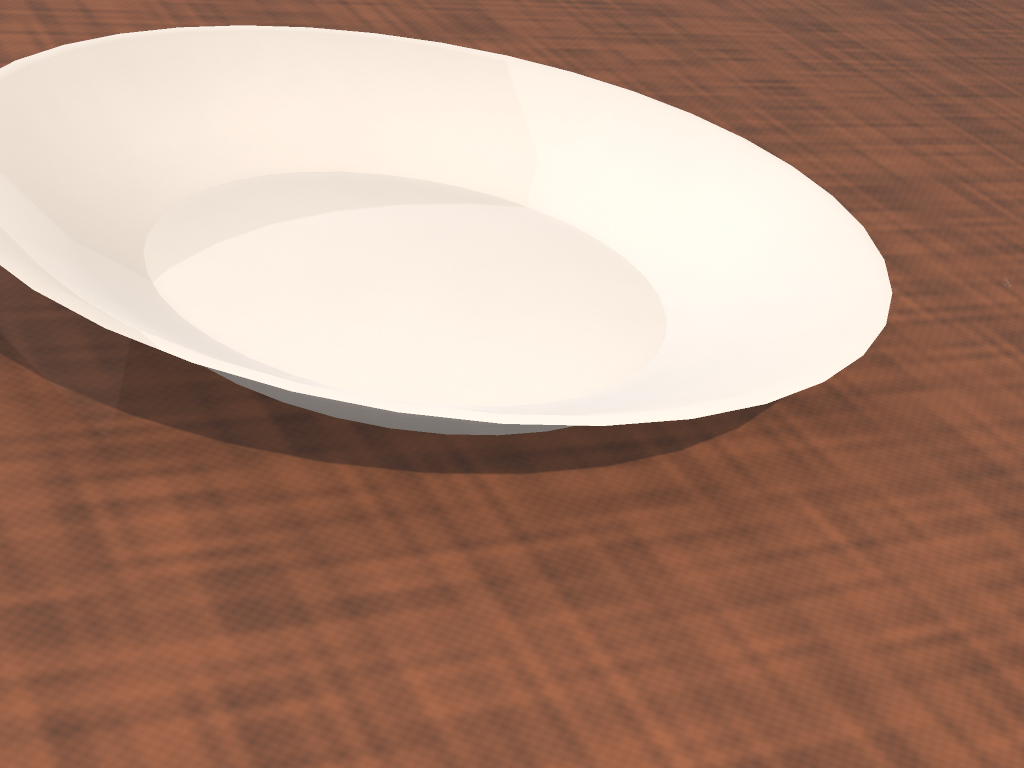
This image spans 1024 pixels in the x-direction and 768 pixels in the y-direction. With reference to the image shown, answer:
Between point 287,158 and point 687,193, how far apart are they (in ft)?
0.286

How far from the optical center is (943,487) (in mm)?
327

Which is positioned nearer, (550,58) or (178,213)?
(178,213)

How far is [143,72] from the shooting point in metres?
0.389

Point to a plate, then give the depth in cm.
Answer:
[424, 230], 37.8 cm

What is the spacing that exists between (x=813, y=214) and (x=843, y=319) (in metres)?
0.049

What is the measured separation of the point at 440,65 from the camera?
0.423m

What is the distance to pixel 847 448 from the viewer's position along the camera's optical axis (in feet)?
1.094

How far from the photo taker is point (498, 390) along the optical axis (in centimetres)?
32.1

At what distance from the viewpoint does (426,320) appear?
0.341m

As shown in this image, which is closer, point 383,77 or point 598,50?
point 383,77

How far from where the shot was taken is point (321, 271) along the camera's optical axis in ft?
1.153

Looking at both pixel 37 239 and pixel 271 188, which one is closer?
pixel 37 239

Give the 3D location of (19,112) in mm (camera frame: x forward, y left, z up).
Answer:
(355, 96, 53)

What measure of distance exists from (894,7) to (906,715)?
415 mm

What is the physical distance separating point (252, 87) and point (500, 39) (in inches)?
5.15

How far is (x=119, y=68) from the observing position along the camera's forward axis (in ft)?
1.265

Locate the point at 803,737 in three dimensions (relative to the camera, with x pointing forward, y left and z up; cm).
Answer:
(25.4, -4.1, -4.9)
